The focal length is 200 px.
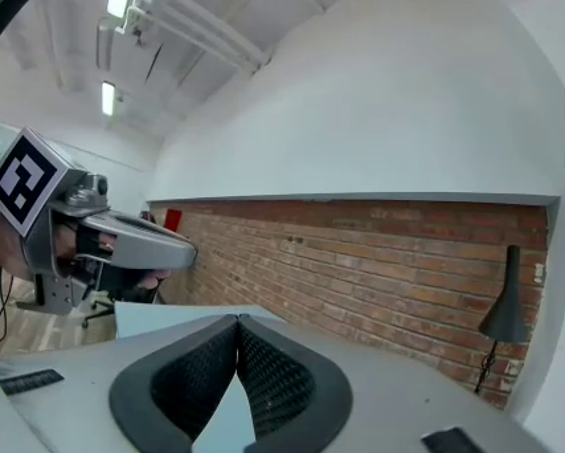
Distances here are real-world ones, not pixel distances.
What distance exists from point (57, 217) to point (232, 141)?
1.702 meters

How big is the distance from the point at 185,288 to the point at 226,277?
0.729 meters

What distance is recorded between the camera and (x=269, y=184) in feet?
3.824

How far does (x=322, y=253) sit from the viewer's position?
0.998 m

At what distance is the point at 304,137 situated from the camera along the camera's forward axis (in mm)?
1050

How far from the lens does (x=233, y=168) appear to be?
1478 mm

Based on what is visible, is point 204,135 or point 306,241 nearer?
point 306,241

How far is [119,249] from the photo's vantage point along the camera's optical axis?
0.411 ft

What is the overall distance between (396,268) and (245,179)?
1.027 metres

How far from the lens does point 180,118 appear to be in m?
3.068

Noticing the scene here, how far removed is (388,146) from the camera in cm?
74.4

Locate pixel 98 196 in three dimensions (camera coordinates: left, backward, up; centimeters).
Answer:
(16.9, -13.7, 2.7)

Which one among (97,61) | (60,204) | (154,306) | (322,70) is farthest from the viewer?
(97,61)

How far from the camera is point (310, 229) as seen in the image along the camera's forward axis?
1074mm

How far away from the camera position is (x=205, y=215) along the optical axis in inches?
74.75

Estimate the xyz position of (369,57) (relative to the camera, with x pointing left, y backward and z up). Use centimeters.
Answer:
(-49.3, -84.6, 85.2)

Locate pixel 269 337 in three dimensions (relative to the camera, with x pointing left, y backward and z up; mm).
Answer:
(4, -83, -49)

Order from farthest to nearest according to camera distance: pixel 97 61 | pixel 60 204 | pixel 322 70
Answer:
pixel 97 61
pixel 322 70
pixel 60 204

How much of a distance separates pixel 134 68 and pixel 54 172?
278.5cm

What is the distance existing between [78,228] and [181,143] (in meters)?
3.287

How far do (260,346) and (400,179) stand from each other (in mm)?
788

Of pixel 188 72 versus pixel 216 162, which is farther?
pixel 188 72

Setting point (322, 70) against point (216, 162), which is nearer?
point (322, 70)
